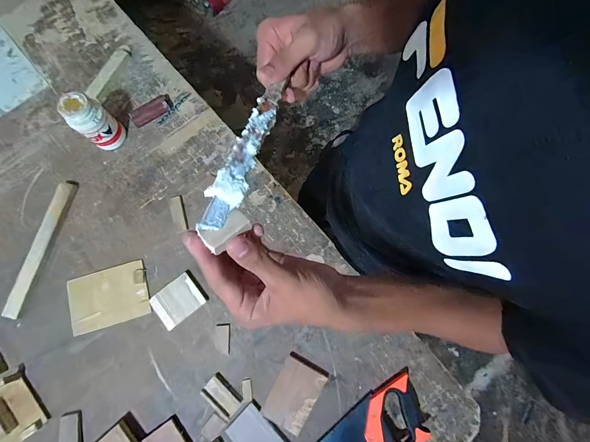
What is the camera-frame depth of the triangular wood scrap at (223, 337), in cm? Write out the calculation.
Edges: (223, 323), (226, 355)
True size across the view ≈ 7.1 cm
Size in the image = √((226 - 223)² + (355 - 323)²) = 32 px
Focal length ≈ 270 px
Depth = focal length × true size / size in the image = 270 × 7.1 / 32 = 59.9 cm
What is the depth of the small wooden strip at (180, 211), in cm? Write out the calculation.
Edges: (174, 196), (182, 232)
True size across the view ≈ 8.9 cm
Size in the image = √((182 - 174)² + (232 - 196)²) = 37 px
Depth = focal length × true size / size in the image = 270 × 8.9 / 37 = 64.9 cm
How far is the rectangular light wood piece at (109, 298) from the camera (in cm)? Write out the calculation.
Edges: (69, 308), (147, 285)
True size across the view ≈ 18.6 cm
Size in the image = √((147 - 69)² + (308 - 285)²) = 81 px
Depth = focal length × true size / size in the image = 270 × 18.6 / 81 = 62.0 cm
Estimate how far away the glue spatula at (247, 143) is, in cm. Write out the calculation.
Edges: (293, 72), (203, 230)
True size across the view ≈ 15.0 cm
Size in the image = √((293 - 203)² + (230 - 72)²) = 182 px
Depth = focal length × true size / size in the image = 270 × 15.0 / 182 = 22.3 cm
